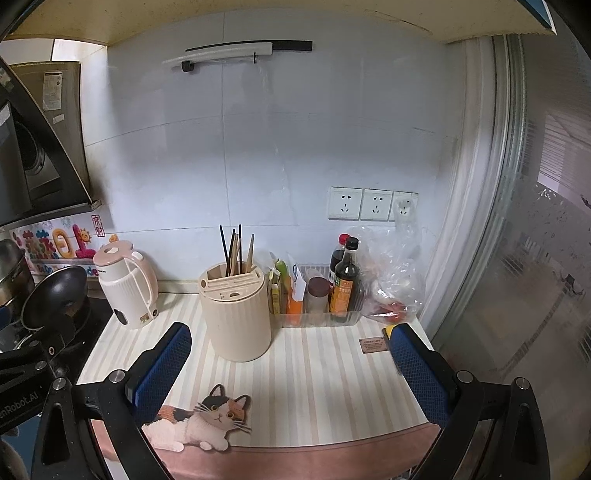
Between the spot at 355,409 and the spot at 119,248, which is further from where the shot was taken? -> spot at 119,248
Report the depth value at the spot at 489,241. Report lengths in m. -> 0.469
What depth does the camera see the spot at 145,381 at (m)? -> 0.064
Checking: how far is the spot at 98,357 from the spot at 355,409 (m)? -> 0.675
Distance from the spot at 150,157 to the spot at 145,381 (m)? -> 0.606
What's the camera's distance to the spot at 98,357 (m)? -> 0.428
What is the distance between the camera and the spot at 150,157 (m)? -> 0.507
How far does the spot at 147,164 sit from the spot at 489,241 (m)? -> 0.905
